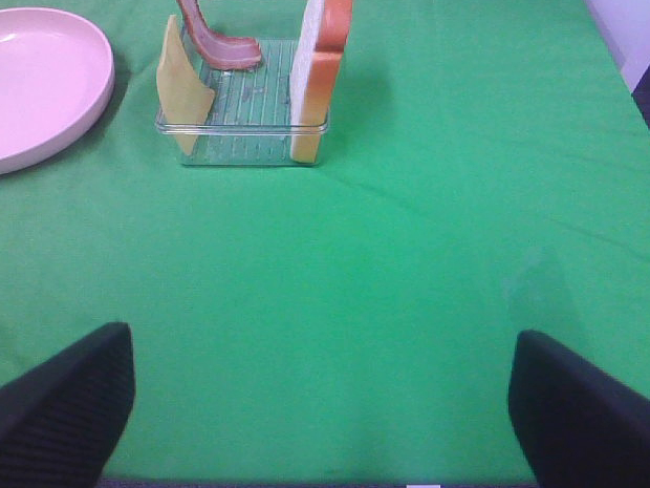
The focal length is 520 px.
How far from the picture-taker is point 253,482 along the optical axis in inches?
12.00

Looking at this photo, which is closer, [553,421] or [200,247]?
[553,421]

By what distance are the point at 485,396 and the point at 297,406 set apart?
11.7cm

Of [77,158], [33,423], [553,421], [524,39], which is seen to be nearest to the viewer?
[33,423]

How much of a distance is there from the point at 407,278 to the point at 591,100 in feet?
0.850

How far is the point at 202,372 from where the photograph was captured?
1.108 feet

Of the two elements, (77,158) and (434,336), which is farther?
(77,158)

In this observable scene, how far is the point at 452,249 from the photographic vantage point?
38.6cm

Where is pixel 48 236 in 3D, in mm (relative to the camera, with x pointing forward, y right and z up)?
(394, -205, 6)

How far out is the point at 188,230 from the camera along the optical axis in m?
0.396

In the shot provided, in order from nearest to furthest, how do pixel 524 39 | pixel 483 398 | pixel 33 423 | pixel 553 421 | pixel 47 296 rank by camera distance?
pixel 33 423, pixel 553 421, pixel 483 398, pixel 47 296, pixel 524 39

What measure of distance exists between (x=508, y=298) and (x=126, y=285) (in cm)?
26.7

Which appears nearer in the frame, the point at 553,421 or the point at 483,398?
the point at 553,421

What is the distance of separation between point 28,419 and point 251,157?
366mm

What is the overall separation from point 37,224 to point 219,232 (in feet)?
0.453

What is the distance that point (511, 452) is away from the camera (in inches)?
12.26

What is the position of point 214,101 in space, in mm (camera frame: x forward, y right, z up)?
(472, -100, 129)

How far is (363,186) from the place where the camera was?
16.50 inches

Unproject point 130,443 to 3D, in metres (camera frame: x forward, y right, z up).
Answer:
(0.316, -0.114, -0.117)

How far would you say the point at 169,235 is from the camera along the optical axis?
1.292 feet

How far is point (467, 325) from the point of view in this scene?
0.354m

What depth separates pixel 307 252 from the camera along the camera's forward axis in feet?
1.264

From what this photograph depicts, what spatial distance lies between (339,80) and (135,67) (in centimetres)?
19.5
